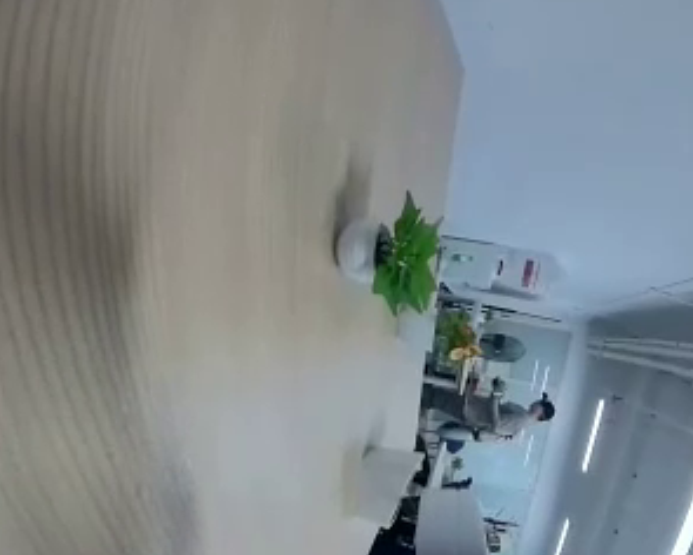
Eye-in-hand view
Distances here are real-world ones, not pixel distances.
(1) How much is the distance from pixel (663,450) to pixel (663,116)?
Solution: 5.08 meters
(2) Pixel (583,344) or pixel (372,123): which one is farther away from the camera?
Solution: pixel (583,344)
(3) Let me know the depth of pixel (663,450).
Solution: 3.17 meters
